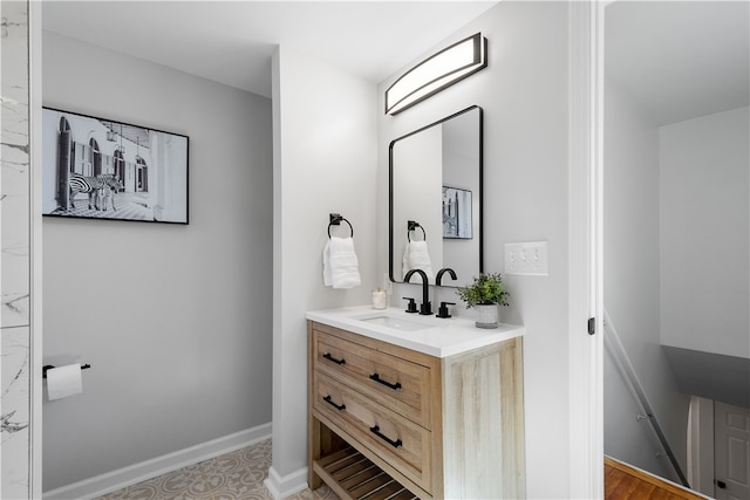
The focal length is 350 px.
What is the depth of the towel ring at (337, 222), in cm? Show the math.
Opposite edges: (327, 227), (353, 227)
True span ≈ 15.1 cm
Span in pixels = 353 − 327 = 26 px
Depth = focal length × true span / span in pixels = 350 × 15.1 / 26 = 203.3 cm
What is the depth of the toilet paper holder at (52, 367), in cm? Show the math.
Opposite edges: (42, 374), (89, 363)
True span ≈ 23.0 cm
Span in pixels = √((89 − 42)² + (374 − 363)²) = 48 px
Depth = focal length × true span / span in pixels = 350 × 23.0 / 48 = 167.7 cm
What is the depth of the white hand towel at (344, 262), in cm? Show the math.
Opposite edges: (341, 237), (341, 289)
True span ≈ 28.6 cm
Span in pixels = 289 − 237 = 52 px
Depth = focal length × true span / span in pixels = 350 × 28.6 / 52 = 192.5 cm
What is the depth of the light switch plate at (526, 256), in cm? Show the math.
Opposite edges: (504, 257), (548, 257)
True span ≈ 17.8 cm
Span in pixels = 548 − 504 = 44 px
Depth = focal length × true span / span in pixels = 350 × 17.8 / 44 = 141.6 cm
